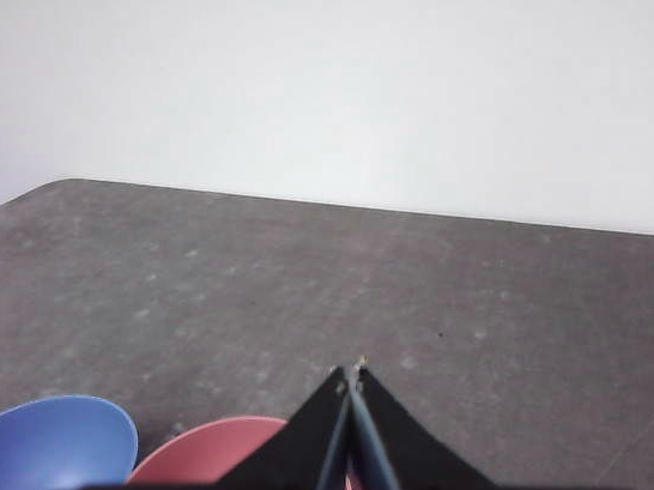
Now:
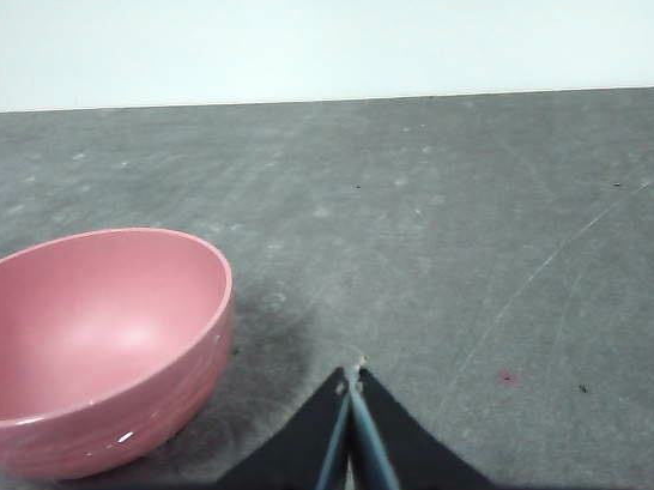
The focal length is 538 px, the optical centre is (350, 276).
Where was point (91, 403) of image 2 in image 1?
out of view
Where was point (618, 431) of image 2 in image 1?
out of view
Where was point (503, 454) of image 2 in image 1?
out of view
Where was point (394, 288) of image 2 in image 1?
hidden
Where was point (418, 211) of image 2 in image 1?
[496, 377]
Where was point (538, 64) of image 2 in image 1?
[617, 206]
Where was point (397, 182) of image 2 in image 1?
[476, 335]
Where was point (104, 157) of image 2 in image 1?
[214, 259]
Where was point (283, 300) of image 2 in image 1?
hidden
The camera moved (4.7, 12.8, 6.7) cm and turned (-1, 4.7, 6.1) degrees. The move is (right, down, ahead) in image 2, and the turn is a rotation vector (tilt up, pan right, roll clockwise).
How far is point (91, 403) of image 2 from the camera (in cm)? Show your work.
In image 1: out of view, so can't triangulate
Estimated depth ~ 19.7 cm
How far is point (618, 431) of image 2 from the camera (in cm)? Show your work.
In image 1: out of view, so can't triangulate
Estimated depth ~ 25.4 cm
